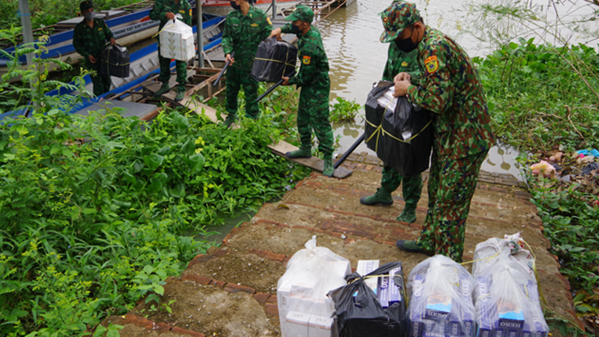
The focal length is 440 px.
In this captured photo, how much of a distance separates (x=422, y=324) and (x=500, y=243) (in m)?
0.68

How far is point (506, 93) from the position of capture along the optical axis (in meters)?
7.78

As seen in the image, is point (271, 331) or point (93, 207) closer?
point (271, 331)

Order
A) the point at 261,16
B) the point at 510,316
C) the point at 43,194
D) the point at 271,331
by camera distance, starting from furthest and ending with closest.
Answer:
the point at 261,16 → the point at 43,194 → the point at 271,331 → the point at 510,316

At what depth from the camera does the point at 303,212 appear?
394cm

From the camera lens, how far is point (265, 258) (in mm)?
2974

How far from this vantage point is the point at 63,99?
351cm

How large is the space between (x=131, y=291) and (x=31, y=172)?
1.02 m

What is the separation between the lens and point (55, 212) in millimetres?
3103

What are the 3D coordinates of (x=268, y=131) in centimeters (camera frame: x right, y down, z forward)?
(-40, -47, 557)

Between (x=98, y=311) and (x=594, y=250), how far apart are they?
3990 millimetres

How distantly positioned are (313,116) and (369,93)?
1965mm

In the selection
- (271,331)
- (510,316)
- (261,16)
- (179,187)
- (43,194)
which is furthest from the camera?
(261,16)

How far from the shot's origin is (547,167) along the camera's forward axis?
5.32 metres

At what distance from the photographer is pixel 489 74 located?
27.9 feet

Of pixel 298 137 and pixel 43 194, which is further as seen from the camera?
pixel 298 137

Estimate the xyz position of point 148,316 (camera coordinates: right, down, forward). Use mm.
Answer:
(-853, 835, 2483)

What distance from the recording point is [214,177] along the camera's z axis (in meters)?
4.80

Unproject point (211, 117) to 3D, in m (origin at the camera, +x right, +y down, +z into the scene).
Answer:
(-1.25, -0.73, 6.22)

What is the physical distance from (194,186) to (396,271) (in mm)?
3073

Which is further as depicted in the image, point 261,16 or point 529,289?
point 261,16

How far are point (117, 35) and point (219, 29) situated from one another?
112 inches

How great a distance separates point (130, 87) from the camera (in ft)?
23.7
